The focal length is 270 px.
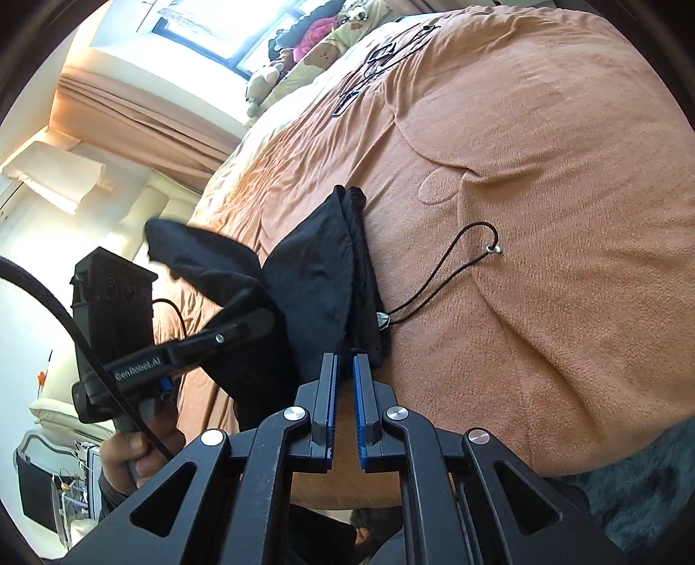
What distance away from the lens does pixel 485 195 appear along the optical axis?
0.685 feet

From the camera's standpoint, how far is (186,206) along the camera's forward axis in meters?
1.57

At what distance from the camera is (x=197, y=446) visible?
0.199 feet

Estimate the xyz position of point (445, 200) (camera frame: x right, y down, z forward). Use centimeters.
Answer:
(9.6, -9.1, 24.2)

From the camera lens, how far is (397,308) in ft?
0.77

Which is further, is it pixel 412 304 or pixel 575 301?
pixel 412 304

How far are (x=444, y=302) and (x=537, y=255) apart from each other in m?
0.08

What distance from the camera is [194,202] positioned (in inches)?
63.85

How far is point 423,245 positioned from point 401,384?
0.12m

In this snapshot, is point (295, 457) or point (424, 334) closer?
point (295, 457)

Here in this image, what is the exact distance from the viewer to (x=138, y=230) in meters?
1.25

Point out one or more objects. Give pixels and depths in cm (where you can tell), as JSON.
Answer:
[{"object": "orange bedspread", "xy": [542, 217], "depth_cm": 16.5}, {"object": "black pants", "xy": [316, 270]}]

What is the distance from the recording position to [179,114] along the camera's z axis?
124.5 cm

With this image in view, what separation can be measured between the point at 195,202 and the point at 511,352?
6.463ft

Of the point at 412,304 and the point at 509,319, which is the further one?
the point at 412,304

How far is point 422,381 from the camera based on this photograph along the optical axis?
19.2 centimetres

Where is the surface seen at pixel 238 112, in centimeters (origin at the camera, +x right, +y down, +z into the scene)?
(-68.6, -117.7, 139.4)
